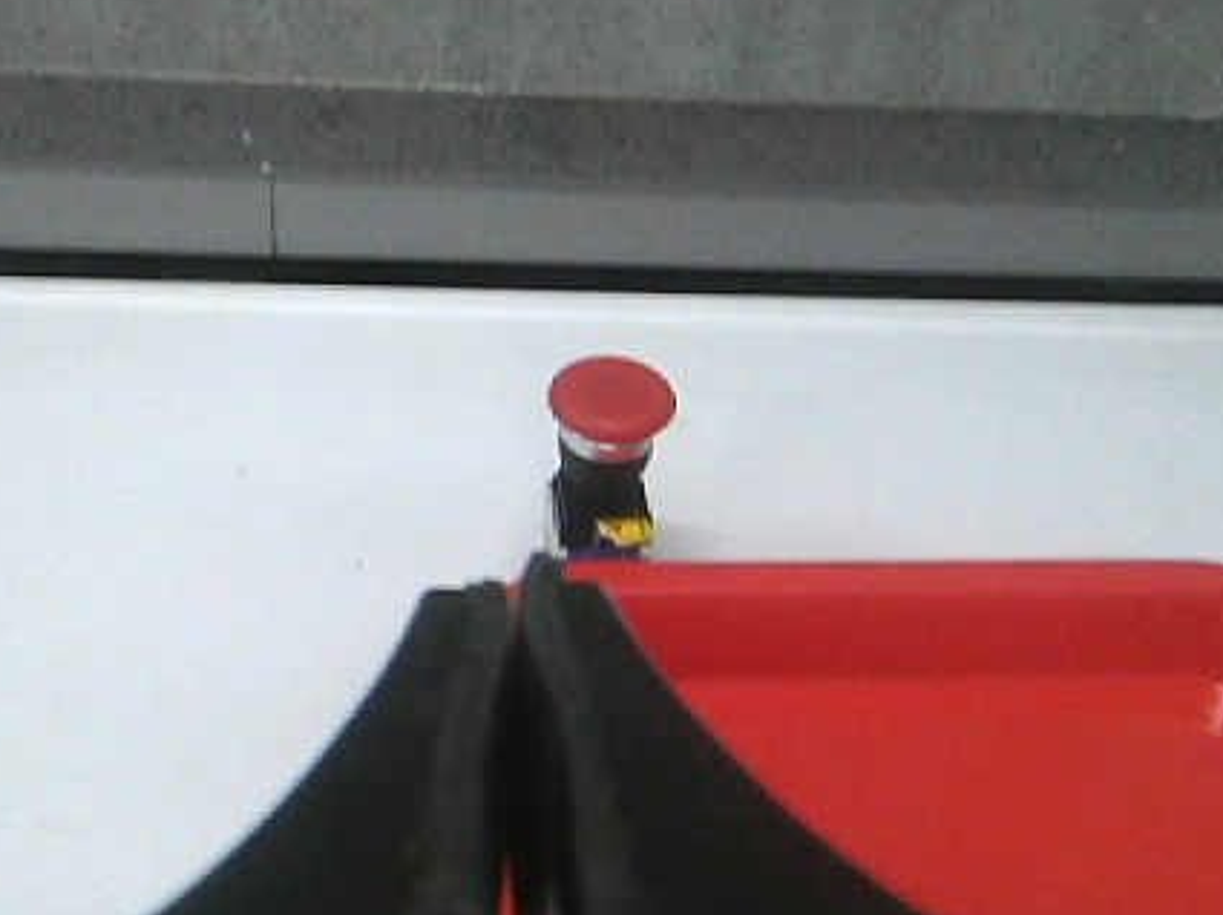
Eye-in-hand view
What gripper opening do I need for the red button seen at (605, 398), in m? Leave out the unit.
0.037
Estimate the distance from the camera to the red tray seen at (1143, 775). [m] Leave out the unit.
0.410
